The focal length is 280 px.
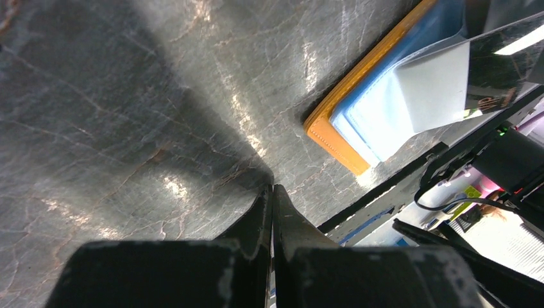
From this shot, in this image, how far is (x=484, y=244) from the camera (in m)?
3.41

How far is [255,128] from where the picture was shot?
111 mm

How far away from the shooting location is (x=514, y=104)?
13.22 inches

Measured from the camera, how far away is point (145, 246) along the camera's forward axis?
33 millimetres

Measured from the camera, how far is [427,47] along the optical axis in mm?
115

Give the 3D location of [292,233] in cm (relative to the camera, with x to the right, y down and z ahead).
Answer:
(0.5, 2.3, 8.2)

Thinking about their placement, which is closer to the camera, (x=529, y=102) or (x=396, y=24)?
(x=396, y=24)

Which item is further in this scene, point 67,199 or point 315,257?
point 67,199

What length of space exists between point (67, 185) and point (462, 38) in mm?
152

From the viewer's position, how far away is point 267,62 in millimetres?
92

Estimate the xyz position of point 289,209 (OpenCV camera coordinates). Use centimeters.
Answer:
(0.5, 2.0, 10.5)

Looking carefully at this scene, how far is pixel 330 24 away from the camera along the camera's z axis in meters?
0.10

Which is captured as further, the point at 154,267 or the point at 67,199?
the point at 67,199

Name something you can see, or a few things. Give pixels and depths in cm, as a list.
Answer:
- grey marbled desk (128, 96): 7.5 cm

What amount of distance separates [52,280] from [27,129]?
0.244 ft

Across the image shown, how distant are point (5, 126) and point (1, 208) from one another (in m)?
0.03

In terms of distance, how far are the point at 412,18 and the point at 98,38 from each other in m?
0.11

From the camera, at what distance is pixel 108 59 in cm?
6.6
